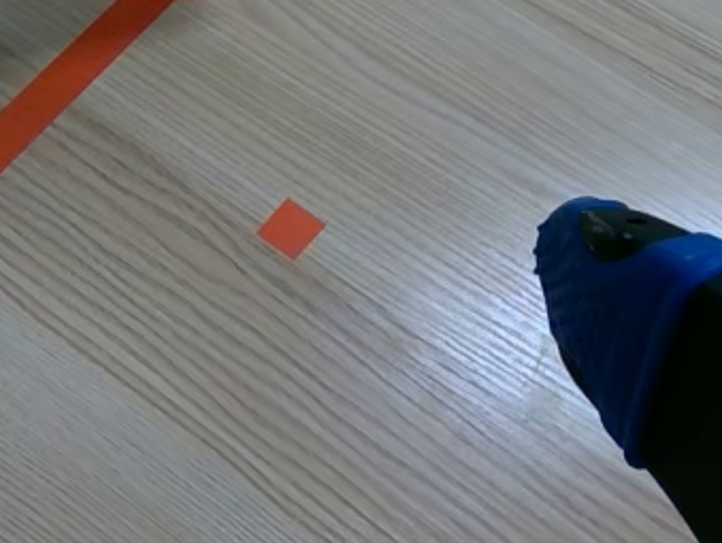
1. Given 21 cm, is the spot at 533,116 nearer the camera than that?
no
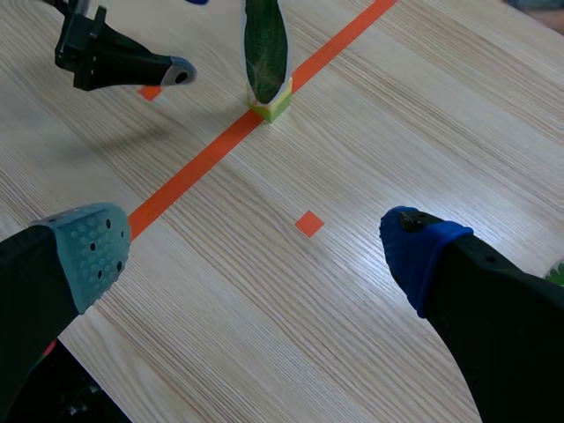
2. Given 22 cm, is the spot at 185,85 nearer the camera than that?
no
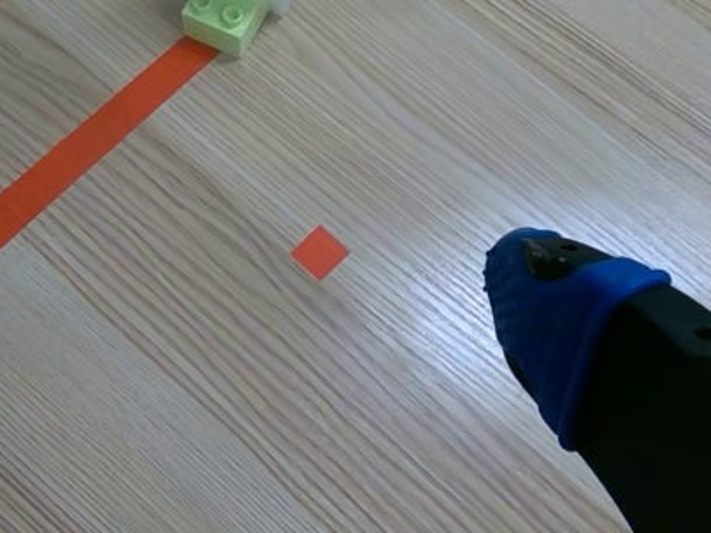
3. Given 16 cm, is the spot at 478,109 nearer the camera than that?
no
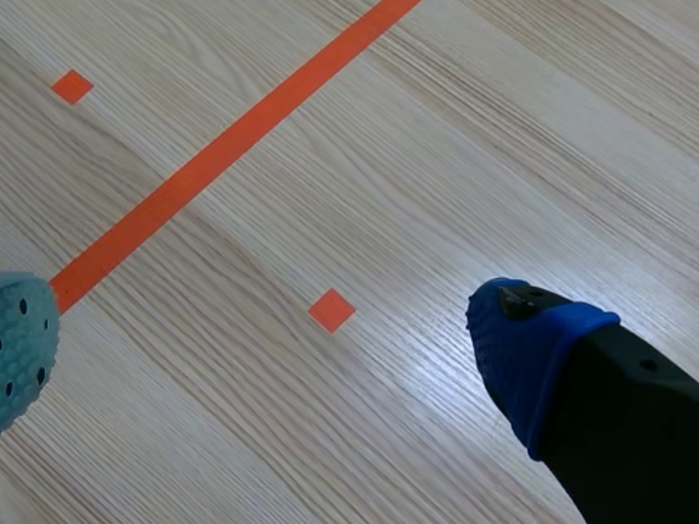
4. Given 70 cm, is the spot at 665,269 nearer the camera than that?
yes
